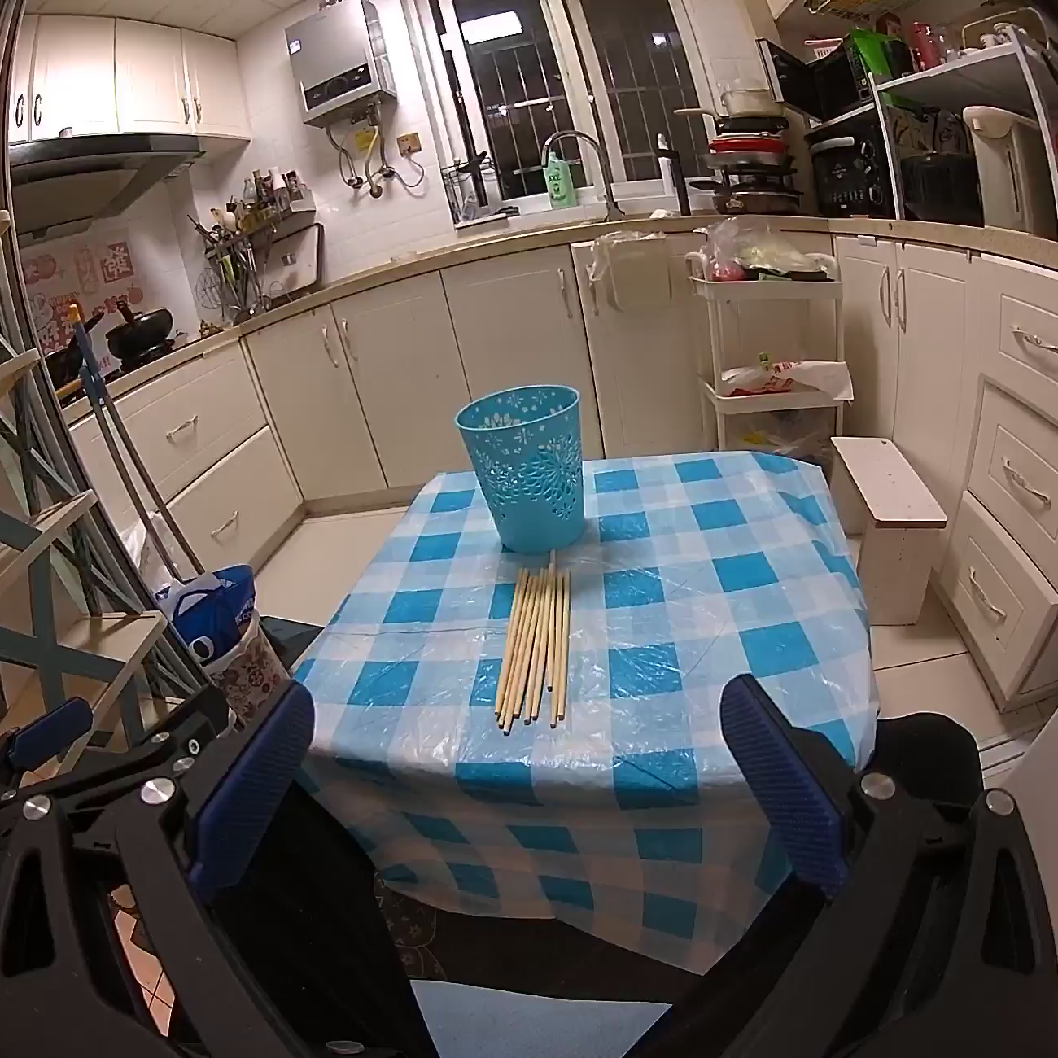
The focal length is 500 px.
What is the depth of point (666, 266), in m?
1.07
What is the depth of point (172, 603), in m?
0.72
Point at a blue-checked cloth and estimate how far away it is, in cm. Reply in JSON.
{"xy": [620, 820], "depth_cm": 33.2}
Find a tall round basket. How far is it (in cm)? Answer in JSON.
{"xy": [521, 435], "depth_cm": 47.5}
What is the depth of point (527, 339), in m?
1.35
